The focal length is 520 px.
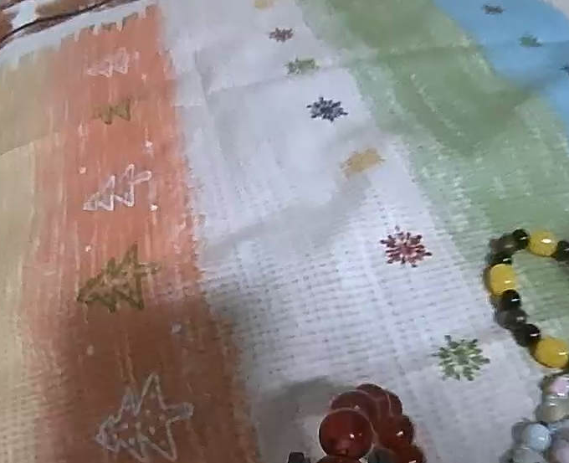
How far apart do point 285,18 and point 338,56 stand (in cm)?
7.8

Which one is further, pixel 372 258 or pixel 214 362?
pixel 372 258

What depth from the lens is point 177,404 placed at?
19.2 cm

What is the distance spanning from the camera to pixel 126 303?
0.227 meters

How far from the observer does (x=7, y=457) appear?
7.20 inches

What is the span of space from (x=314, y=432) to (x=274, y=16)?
340mm

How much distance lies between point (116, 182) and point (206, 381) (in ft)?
0.459

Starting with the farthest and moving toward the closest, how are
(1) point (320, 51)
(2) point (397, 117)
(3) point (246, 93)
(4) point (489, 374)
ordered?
(1) point (320, 51), (3) point (246, 93), (2) point (397, 117), (4) point (489, 374)

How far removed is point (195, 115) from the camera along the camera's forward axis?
12.48 inches

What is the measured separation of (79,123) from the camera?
0.332 metres

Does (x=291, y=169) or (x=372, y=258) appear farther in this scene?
(x=291, y=169)

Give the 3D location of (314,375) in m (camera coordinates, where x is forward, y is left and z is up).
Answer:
(0.195, -0.011, -0.056)

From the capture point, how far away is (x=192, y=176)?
0.278 metres

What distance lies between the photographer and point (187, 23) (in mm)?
412

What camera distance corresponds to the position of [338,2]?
412 millimetres

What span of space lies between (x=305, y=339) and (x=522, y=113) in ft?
0.682

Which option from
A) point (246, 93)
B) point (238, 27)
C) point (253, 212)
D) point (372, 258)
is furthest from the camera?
point (238, 27)

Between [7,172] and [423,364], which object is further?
[7,172]

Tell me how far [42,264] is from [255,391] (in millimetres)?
140

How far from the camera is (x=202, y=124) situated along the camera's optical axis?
1.017ft

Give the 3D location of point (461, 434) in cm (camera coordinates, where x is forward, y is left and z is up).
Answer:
(17.2, -6.6, -7.4)

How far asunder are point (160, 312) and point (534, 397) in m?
0.162

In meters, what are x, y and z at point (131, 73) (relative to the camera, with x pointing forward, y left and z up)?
(0.368, 0.116, 0.124)
